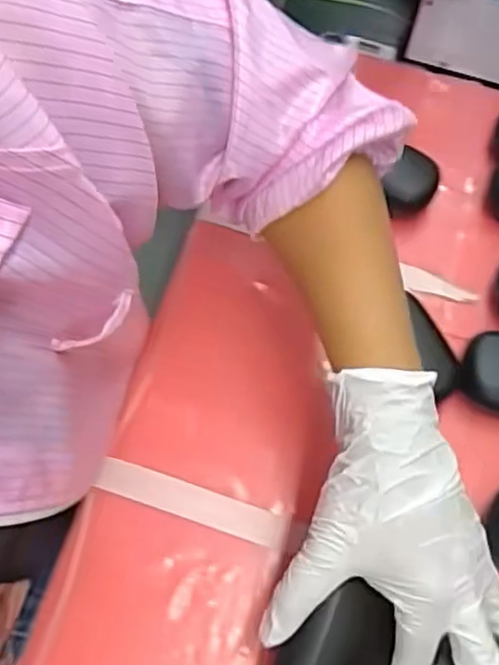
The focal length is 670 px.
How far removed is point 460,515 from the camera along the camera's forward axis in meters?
0.328

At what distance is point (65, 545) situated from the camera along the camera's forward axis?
40.0 cm

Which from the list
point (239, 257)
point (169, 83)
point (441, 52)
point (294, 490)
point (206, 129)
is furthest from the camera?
point (441, 52)

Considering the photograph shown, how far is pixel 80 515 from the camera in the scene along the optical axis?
1.331ft

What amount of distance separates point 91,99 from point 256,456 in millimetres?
259

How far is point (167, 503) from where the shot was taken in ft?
1.348

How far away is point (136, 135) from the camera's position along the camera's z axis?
258 millimetres

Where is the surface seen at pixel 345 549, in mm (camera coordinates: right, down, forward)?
(46, 102, 317)

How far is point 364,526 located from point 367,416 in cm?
5.1

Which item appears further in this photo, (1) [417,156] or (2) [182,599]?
(1) [417,156]

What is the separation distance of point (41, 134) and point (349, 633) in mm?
270

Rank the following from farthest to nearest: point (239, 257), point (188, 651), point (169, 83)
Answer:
point (239, 257)
point (188, 651)
point (169, 83)

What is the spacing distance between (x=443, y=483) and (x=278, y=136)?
19.0 centimetres

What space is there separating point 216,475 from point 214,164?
19.4 centimetres

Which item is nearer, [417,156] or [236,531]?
[236,531]

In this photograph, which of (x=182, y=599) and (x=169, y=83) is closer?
(x=169, y=83)

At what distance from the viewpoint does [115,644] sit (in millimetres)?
377

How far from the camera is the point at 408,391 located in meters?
0.323

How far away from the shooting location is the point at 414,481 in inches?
12.48

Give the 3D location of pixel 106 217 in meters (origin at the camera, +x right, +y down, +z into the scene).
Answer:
(-0.051, -0.042, 0.246)

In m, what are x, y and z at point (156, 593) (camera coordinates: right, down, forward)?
(-0.051, 0.146, 0.389)

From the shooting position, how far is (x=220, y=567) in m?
0.394

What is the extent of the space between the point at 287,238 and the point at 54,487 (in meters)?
0.164
